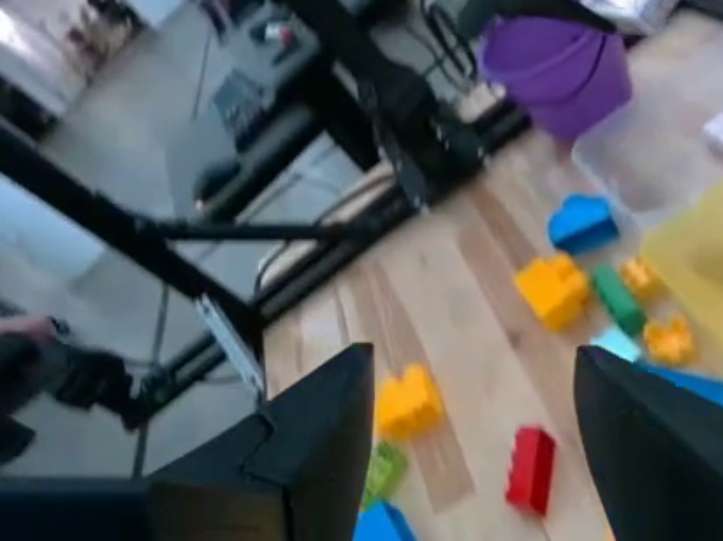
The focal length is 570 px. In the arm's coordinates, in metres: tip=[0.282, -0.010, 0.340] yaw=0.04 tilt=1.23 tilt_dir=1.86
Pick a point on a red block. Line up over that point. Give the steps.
Red block: at (533, 454)
Where the gripper would land: below the picture
Offset right in the picture ~ -0.123 m
Offset up in the picture ~ 0.156 m
Picture right, in the arm's axes = (cos(yaw), sin(yaw)) = (cos(0.04), sin(0.04)) = (0.999, 0.040)
Picture up, in the arm's axes = (-sin(yaw), cos(yaw)) = (-0.040, 0.999)
Move = offset right * picture right + offset up * picture up = -0.123 * (0.999, 0.040) + 0.156 * (-0.040, 0.999) = (-0.129, 0.151) m
New position = tip + move = (0.282, -0.010) + (-0.129, 0.151) = (0.153, 0.141) m
Distance to move = sqrt((-0.129)**2 + 0.151**2) = 0.199 m
Lined up before the move (within 0.02 m)? 0.199 >= 0.02, so no
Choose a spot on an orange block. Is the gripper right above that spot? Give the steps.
Orange block: at (553, 285)
Where the gripper would land: below the picture
Offset right in the picture ~ -0.078 m
Offset up in the picture ~ 0.312 m
Picture right, in the arm's axes = (cos(yaw), sin(yaw)) = (cos(0.04), sin(0.04)) = (0.999, 0.040)
Picture up, in the arm's axes = (-sin(yaw), cos(yaw)) = (-0.040, 0.999)
Move = offset right * picture right + offset up * picture up = -0.078 * (0.999, 0.040) + 0.312 * (-0.040, 0.999) = (-0.090, 0.309) m
New position = tip + move = (0.282, -0.010) + (-0.090, 0.309) = (0.192, 0.299) m
Distance to move = sqrt((-0.090)**2 + 0.309**2) = 0.322 m
Lined up (within 0.02 m)? 0.322 >= 0.02, so no
